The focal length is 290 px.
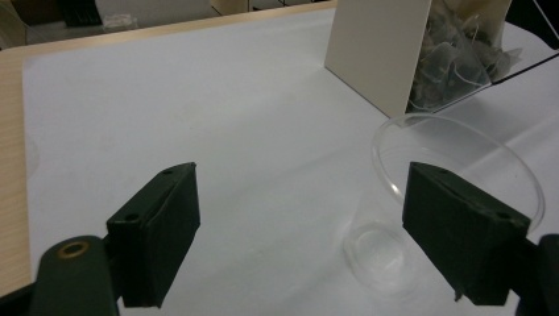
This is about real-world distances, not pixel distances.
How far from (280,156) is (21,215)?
0.608 feet

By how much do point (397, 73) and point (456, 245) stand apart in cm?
22.4

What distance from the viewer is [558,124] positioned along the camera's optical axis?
311 mm

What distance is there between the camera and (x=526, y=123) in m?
0.307

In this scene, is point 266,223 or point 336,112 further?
point 336,112

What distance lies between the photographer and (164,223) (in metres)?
0.072

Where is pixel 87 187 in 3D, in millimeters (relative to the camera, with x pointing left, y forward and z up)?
(139, 206, -22)

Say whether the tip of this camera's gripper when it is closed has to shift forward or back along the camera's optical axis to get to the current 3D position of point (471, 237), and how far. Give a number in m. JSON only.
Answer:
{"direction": "back", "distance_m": 0.044}

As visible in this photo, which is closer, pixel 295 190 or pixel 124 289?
pixel 124 289

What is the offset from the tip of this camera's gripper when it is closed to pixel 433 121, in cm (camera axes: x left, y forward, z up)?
(-7.0, 3.6, 2.5)

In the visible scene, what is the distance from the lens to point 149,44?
0.351 meters

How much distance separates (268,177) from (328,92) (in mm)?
138

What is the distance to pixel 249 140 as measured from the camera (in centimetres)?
25.4

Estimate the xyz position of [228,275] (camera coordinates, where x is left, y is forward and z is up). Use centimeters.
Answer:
(3.0, 17.5, -7.3)

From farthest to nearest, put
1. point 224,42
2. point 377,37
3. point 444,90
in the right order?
point 224,42, point 377,37, point 444,90

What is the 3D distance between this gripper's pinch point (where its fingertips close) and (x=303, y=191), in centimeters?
11.2

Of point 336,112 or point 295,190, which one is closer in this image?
point 295,190

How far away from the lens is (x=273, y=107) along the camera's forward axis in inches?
11.33

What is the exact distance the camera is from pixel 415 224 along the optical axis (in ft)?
0.302

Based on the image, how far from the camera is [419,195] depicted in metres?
0.089

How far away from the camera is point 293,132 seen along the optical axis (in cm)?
26.5

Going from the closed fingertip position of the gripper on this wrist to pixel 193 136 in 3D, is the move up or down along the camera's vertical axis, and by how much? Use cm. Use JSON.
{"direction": "up", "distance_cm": 2.5}

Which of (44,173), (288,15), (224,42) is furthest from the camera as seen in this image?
(288,15)

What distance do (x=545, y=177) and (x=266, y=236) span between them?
25.8 cm

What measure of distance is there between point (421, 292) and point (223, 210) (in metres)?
0.140

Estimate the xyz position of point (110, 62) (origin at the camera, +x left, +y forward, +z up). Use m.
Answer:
(0.188, 0.317, 0.106)

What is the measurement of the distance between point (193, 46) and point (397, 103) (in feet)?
0.824
